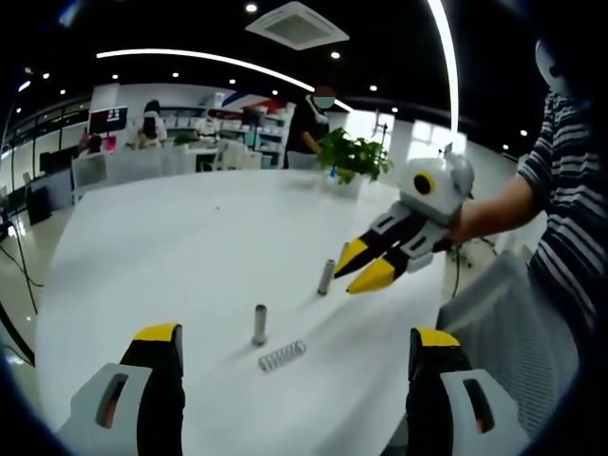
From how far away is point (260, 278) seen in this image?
1.007 feet

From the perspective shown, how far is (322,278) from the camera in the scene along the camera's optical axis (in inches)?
11.30

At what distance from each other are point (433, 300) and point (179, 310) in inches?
16.40

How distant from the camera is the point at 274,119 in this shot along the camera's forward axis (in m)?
4.556

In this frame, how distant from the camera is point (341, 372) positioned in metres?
0.177

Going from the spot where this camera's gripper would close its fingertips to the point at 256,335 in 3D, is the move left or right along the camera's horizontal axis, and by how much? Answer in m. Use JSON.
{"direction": "left", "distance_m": 0.052}

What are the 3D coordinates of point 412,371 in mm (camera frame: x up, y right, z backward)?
(-63, 51, -67)

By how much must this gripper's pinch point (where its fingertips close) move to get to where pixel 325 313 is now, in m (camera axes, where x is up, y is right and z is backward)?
(-0.049, 0.029, -0.145)

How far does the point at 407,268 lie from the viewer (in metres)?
0.182

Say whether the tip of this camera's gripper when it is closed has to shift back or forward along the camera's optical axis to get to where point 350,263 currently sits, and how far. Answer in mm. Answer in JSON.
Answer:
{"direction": "forward", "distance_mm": 88}

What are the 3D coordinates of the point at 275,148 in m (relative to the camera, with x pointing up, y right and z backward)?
(2.114, -0.650, -4.605)

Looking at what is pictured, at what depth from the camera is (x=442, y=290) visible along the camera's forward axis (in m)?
0.338

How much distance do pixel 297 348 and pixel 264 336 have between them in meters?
0.040

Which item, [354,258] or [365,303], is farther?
[365,303]

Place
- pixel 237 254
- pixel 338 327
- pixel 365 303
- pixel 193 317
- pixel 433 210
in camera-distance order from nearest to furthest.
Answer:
pixel 433 210
pixel 193 317
pixel 338 327
pixel 365 303
pixel 237 254

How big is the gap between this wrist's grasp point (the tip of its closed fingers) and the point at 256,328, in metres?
0.092

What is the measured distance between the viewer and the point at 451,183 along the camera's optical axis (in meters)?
0.160

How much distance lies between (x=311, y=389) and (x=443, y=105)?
4.968 meters

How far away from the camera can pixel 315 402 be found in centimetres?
14.3

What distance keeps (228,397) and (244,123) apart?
4.283 m

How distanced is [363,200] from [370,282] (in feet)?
2.734

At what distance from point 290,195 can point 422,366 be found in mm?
773

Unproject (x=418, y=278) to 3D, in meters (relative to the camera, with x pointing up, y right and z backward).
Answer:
(-0.093, 0.248, -0.370)

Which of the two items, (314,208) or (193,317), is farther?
(314,208)

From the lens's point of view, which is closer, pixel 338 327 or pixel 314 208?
pixel 338 327

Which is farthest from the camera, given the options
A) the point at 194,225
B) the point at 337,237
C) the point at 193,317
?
the point at 337,237

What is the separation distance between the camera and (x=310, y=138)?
1.412 metres
